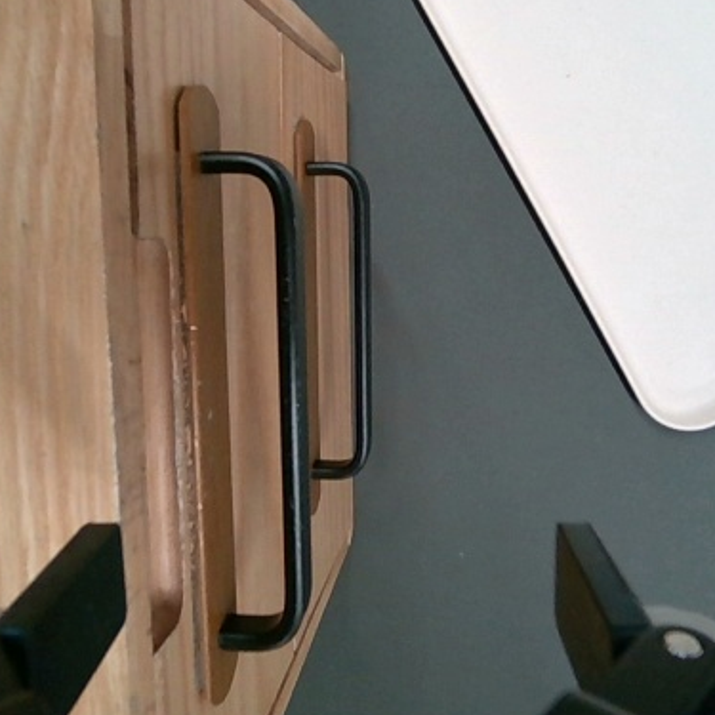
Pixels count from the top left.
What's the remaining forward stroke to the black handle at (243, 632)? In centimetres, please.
Still 8.5 centimetres.
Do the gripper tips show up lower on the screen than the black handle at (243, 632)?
No.
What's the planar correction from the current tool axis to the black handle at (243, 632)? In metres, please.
It's 0.037 metres left and 0.077 metres down.
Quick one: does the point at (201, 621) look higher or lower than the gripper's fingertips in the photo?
The point at (201, 621) is lower in the photo.
